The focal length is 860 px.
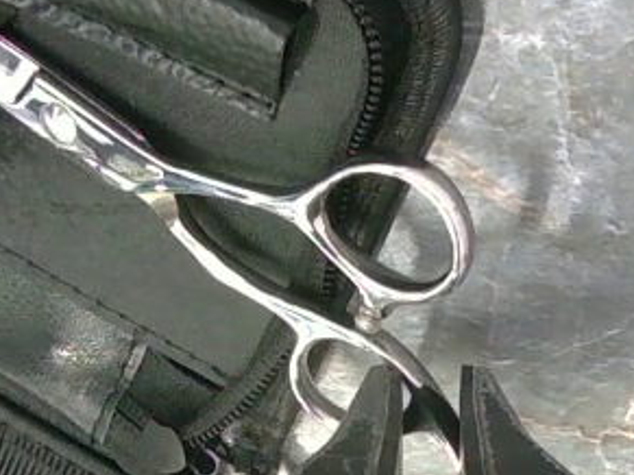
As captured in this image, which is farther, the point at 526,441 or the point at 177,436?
the point at 177,436

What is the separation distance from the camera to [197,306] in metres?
0.166

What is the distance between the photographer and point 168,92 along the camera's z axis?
0.494ft

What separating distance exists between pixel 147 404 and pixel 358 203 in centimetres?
6.4

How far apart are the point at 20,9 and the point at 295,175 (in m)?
0.055

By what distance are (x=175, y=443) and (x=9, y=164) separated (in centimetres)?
6.2

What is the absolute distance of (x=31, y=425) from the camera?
0.186m

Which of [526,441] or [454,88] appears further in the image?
[454,88]

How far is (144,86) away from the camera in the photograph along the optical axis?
0.499 feet

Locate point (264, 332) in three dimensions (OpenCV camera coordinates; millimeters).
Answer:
(-9, 18, 164)

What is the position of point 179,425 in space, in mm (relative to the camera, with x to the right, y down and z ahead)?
(-27, 38, 176)

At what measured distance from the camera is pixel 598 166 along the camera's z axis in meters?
0.133

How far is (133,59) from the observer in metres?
0.150

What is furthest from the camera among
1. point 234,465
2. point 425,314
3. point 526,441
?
point 234,465

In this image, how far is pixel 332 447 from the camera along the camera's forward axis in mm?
107

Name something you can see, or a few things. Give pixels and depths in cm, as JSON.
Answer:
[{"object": "open black case", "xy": [16, 290], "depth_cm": 18.1}]

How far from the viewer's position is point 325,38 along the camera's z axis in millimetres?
138

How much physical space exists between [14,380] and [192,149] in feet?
0.231
